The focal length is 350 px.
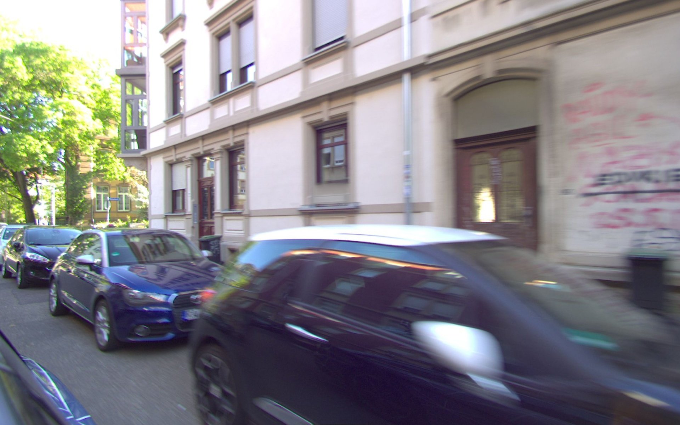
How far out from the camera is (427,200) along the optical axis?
6.01 meters

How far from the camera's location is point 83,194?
37.3m

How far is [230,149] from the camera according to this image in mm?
9945

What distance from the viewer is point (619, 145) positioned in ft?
14.2

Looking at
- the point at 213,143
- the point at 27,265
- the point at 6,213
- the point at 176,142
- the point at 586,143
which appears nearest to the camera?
the point at 586,143

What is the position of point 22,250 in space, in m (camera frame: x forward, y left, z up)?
(8.45, 7.47, -0.92)

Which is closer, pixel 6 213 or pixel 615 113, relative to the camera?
pixel 615 113

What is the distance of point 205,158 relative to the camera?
36.4 ft

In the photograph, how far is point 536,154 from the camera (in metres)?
5.11

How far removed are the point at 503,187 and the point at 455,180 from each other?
2.39 ft

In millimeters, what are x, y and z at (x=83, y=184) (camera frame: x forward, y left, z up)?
(37299, 26530, 2735)

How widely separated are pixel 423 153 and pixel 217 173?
6.68 metres

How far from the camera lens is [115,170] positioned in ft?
106

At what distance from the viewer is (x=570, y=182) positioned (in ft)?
15.4

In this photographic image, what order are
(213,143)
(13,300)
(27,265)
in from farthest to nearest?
1. (213,143)
2. (27,265)
3. (13,300)

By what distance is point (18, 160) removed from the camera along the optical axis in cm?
2735

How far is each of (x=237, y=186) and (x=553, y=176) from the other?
842 cm

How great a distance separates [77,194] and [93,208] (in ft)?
15.4

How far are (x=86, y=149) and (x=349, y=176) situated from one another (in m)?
37.5

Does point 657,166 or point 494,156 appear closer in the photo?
point 657,166

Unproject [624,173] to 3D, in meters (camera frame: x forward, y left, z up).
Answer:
(4.30, -3.53, 0.45)

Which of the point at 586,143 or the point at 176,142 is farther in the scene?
the point at 176,142

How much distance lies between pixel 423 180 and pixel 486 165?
3.35 feet
